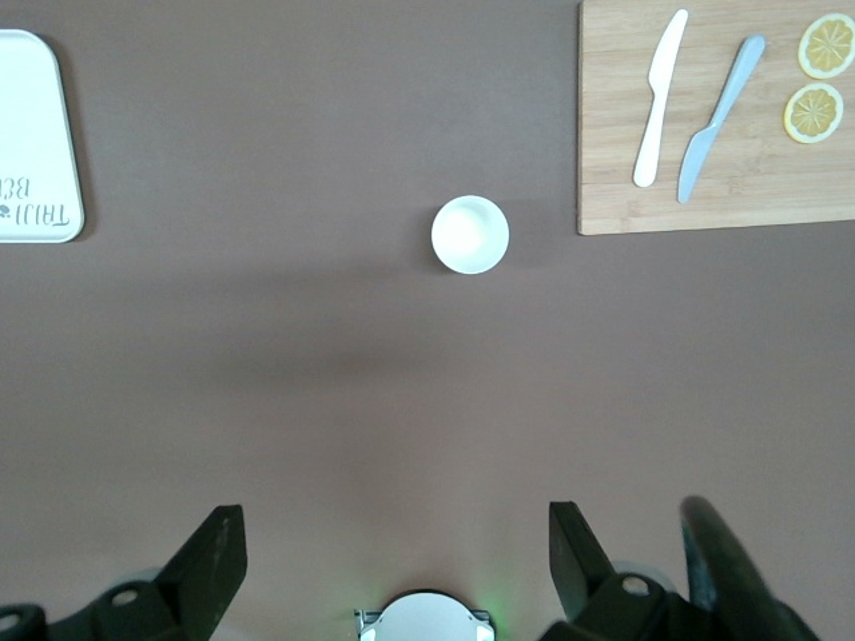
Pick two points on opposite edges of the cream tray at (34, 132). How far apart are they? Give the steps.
Physical size ≈ 21.8 cm
Edge pixels: (42, 39), (42, 243)
Size in the image = 243 − 39 = 204 px
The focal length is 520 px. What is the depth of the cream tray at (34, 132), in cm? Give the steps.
Distance = focal length × physical size ÷ size in the image = 520 × 21.8 ÷ 204 = 55.6 cm
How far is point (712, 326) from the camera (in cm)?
61.1
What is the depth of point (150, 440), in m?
0.662
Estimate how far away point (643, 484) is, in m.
0.666
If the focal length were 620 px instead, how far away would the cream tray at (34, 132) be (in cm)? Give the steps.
Distance = focal length × physical size ÷ size in the image = 620 × 21.8 ÷ 204 = 66.3 cm
